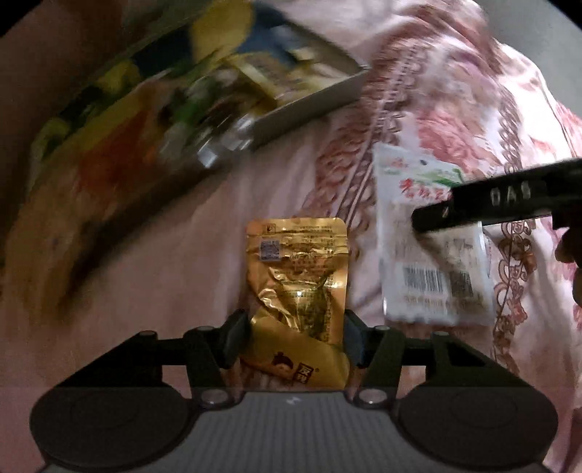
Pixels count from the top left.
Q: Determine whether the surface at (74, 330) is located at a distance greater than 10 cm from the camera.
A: yes
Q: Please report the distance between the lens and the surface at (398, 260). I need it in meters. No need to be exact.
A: about 0.18 m
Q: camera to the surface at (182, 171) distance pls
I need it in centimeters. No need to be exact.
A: about 17 cm
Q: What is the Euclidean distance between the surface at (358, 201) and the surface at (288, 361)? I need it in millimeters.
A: about 120 mm
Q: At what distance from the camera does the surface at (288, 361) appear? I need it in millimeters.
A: about 141 mm
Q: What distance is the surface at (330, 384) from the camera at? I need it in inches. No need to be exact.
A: about 5 in
